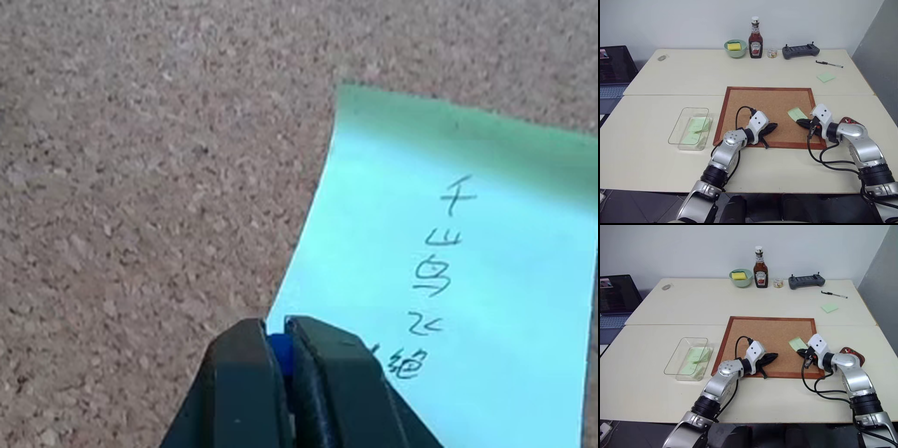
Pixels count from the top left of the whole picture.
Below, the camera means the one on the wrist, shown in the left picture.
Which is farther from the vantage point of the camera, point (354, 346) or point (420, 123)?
point (420, 123)

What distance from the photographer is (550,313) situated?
136 millimetres

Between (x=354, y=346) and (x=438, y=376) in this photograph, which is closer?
(x=354, y=346)

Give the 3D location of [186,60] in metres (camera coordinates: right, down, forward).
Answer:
(-0.028, -0.040, 0.168)

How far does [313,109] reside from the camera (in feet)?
0.54

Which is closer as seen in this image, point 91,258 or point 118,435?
point 118,435

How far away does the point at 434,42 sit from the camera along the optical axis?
18.7 cm

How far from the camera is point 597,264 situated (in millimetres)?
149

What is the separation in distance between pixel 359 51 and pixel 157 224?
0.249 ft

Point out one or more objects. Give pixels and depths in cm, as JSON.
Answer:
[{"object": "green note", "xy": [460, 305], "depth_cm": 13.3}]

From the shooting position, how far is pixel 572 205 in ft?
0.50

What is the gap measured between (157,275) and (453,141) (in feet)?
0.24

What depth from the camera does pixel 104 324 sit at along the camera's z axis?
0.396 feet

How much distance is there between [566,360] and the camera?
0.429ft

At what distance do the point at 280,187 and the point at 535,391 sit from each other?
6.4 centimetres

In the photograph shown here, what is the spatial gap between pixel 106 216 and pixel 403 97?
7.2 cm

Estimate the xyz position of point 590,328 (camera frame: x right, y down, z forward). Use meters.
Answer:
(0.056, 0.021, 0.138)

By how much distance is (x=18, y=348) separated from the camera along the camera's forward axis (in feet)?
0.38
